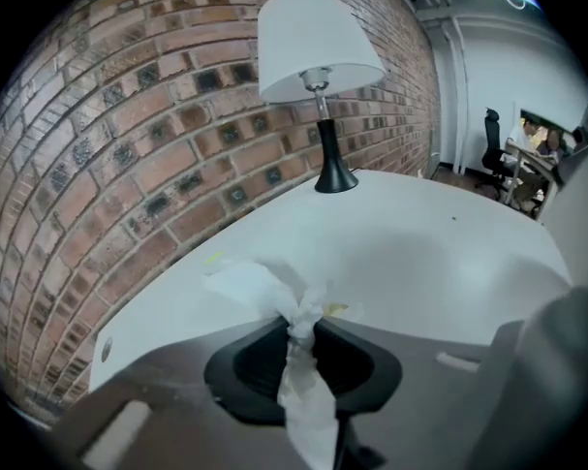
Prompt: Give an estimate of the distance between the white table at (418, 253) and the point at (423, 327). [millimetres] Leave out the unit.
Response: 79

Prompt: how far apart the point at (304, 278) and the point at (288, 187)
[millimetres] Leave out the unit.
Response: 283

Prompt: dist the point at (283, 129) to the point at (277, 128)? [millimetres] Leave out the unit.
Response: 16

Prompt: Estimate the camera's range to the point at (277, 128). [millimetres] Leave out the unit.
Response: 299

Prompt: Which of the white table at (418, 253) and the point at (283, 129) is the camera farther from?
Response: point at (283, 129)

